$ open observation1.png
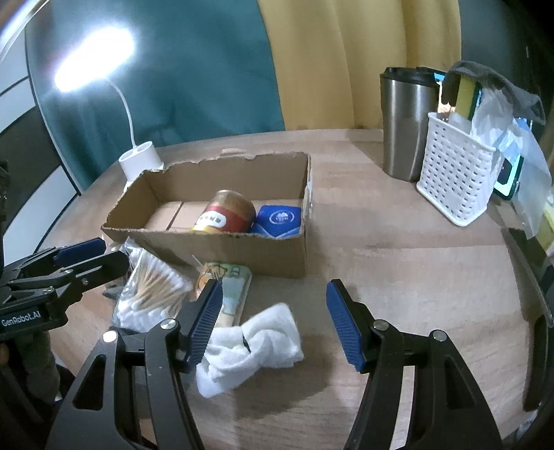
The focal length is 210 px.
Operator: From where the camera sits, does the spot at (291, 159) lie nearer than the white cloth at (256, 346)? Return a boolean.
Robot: false
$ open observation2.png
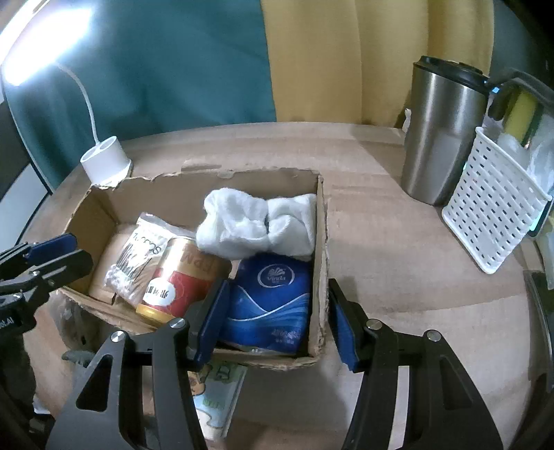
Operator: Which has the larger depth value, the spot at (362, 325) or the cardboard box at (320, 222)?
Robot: the cardboard box at (320, 222)
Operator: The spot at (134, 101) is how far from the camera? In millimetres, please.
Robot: 351 mm
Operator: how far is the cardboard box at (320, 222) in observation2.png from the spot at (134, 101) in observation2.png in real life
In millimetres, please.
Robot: 502 mm
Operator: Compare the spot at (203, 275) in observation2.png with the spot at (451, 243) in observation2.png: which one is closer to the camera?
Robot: the spot at (203, 275) in observation2.png
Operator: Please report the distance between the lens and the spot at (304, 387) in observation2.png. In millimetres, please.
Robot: 118 mm
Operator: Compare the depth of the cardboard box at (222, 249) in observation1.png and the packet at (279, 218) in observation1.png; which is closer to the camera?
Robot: the cardboard box
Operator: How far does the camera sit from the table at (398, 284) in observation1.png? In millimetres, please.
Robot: 175 mm
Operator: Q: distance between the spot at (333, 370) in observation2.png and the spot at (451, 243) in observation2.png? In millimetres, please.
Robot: 177 mm
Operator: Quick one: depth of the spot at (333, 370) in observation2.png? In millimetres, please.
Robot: 124 mm
